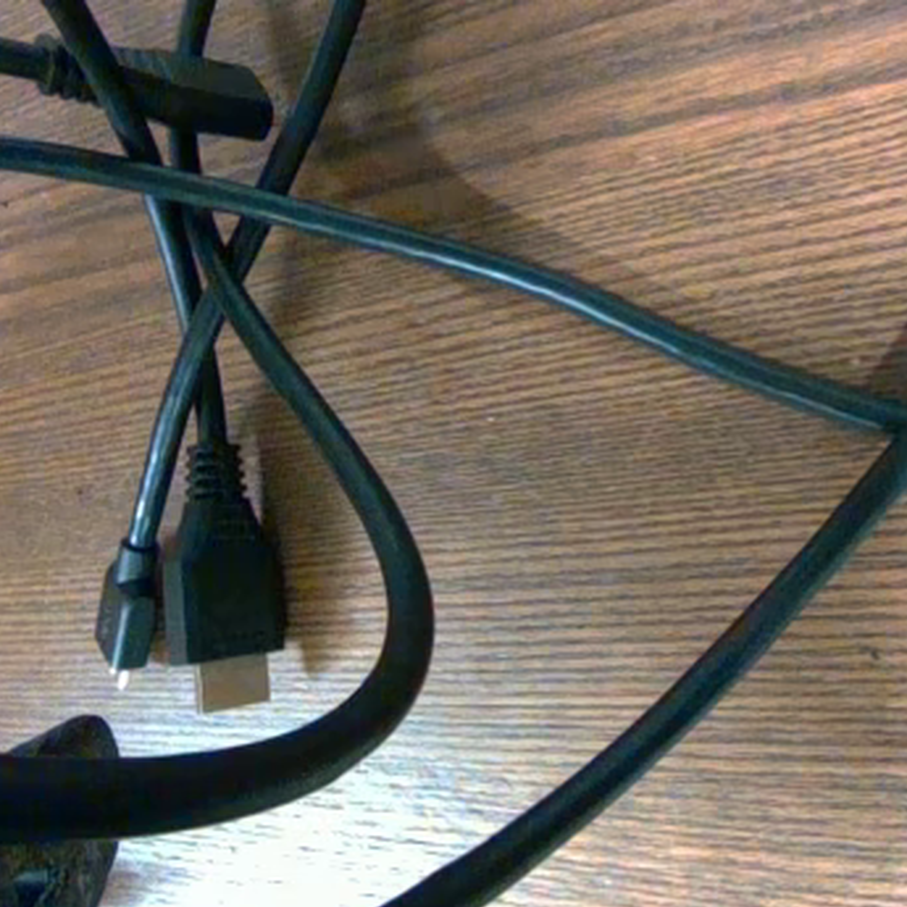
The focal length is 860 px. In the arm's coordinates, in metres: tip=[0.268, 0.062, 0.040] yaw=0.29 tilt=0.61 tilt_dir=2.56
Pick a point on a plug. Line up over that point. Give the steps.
Plug: at (224, 582)
Going straight down, the gripper lands at: (669, 688)
Error right in the image: about -0.086 m
Error up in the image: about 0.014 m
Image right, in the arm's axes = (cos(yaw), sin(yaw)) = (cos(0.29), sin(0.29)) = (0.958, 0.286)
Image up, in the arm's axes = (-sin(yaw), cos(yaw)) = (-0.286, 0.958)
Move = error right * image right + error up * image up = -0.086 * (0.958, 0.286) + 0.014 * (-0.286, 0.958) = (-0.086, -0.011) m
Target = tip + move = (0.268, 0.062) + (-0.086, -0.011) = (0.182, 0.051) m
Distance to move = sqrt((-0.086)^2 + (-0.011)^2) = 0.087 m
Lined up before moving (within 0.02 m)? 0.087 >= 0.02, so no
